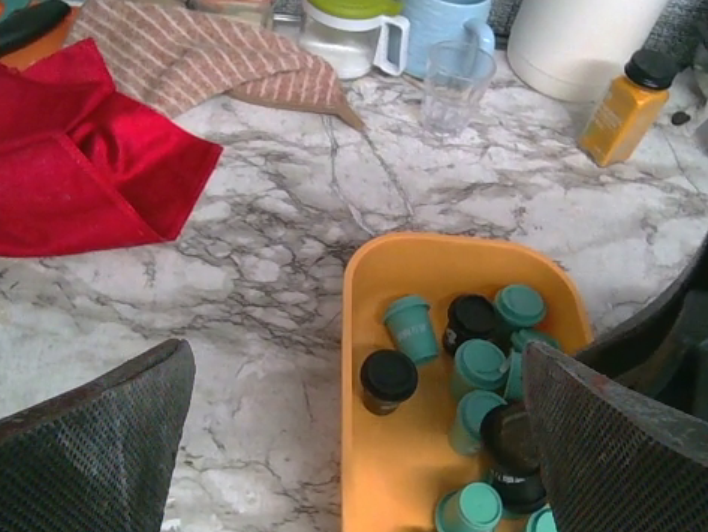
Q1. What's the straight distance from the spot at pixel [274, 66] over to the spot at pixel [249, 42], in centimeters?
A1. 3.3

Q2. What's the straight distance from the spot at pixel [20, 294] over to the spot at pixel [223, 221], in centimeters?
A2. 15.3

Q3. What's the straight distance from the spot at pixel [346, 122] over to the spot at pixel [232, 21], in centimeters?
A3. 13.5

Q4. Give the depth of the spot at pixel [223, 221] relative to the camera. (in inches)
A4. 18.5

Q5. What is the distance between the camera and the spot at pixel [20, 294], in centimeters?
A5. 40.4

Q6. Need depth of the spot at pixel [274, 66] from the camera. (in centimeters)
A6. 53.0

